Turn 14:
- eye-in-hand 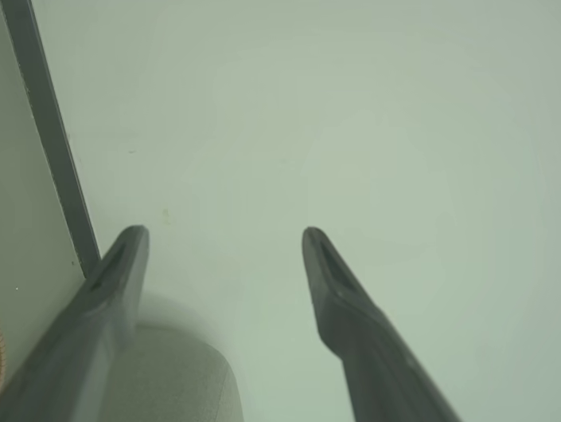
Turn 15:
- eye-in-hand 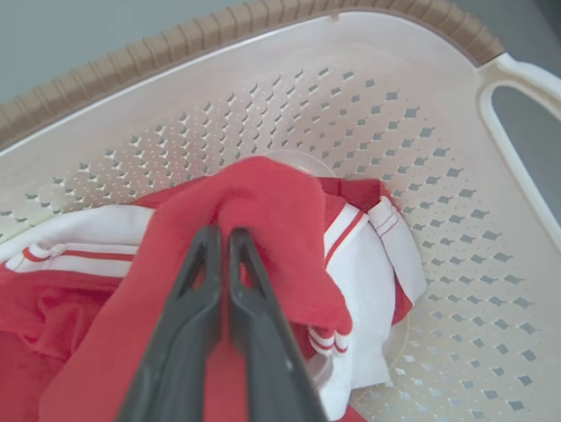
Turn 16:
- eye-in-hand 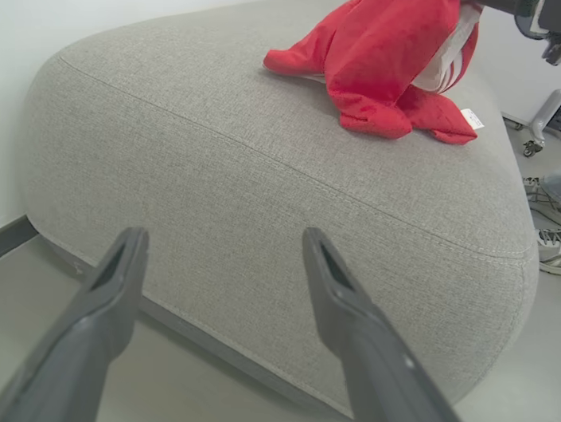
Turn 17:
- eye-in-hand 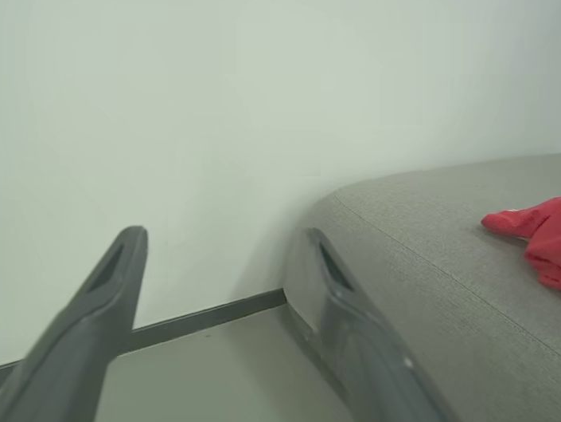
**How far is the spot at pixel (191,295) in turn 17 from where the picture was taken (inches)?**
28 in.

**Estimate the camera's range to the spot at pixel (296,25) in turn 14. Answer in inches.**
21 in.

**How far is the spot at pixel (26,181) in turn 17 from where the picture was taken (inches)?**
17 in.

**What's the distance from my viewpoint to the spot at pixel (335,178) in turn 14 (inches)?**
25 in.

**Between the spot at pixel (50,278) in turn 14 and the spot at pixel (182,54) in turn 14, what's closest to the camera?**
The spot at pixel (182,54) in turn 14.

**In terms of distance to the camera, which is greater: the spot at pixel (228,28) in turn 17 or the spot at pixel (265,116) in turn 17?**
The spot at pixel (265,116) in turn 17.

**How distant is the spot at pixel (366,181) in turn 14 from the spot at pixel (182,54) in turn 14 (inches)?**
13 in.

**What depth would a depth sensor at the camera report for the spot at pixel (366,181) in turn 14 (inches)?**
25 in.

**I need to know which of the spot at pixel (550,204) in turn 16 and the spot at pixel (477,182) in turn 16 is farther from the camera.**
The spot at pixel (550,204) in turn 16.

